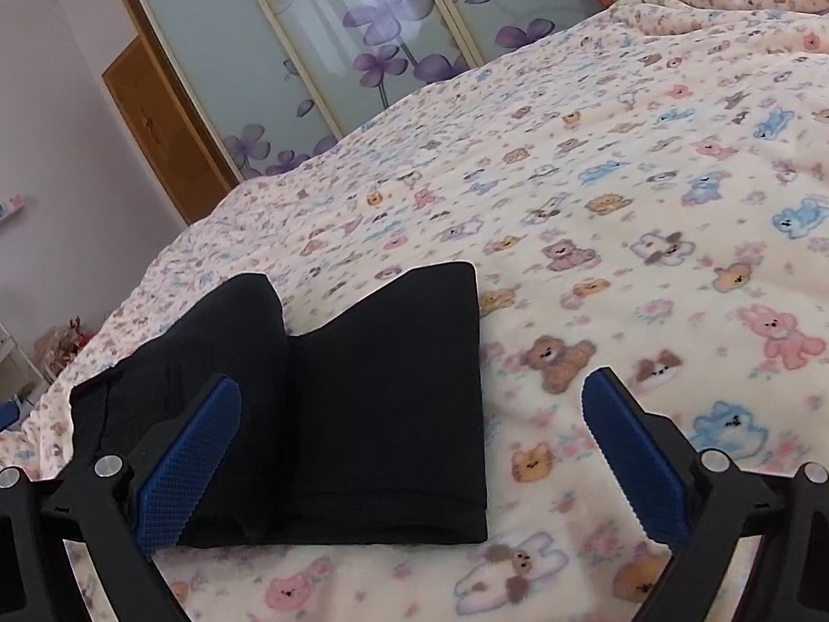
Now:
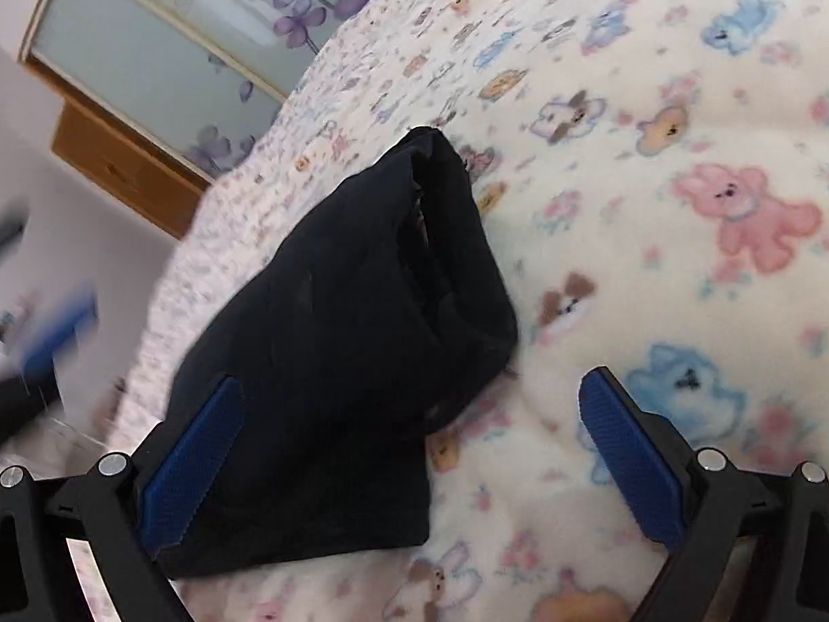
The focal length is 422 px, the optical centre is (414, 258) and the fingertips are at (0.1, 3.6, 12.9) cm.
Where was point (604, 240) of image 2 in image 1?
[689, 336]
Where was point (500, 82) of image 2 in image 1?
[606, 201]
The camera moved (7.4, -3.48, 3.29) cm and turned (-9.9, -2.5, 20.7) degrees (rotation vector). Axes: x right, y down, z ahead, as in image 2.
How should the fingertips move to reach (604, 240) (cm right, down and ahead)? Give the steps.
In image 1: (689, 336)
Lens distortion: too large to triangulate
Estimated depth ≈ 12.9 cm
Right of the camera ≈ 6.3 cm
Down from the camera ≈ -0.6 cm
From the fingertips = (right, down, depth) - fingertips = (6.3, -0.6, 12.9) - (0.1, 3.6, 12.9) = (6.2, -4.2, 0.0) cm
Is that point where the fingertips would close? no
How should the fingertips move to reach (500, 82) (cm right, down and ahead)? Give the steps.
In image 1: (606, 201)
Lens distortion: too large to triangulate
Estimated depth ≈ 25.6 cm
Right of the camera ≈ 5.6 cm
Down from the camera ≈ -11.5 cm
From the fingertips = (right, down, depth) - fingertips = (5.6, -11.5, 25.6) - (0.1, 3.6, 12.9) = (5.5, -15.1, 12.7) cm
Is that point where the fingertips would close? no
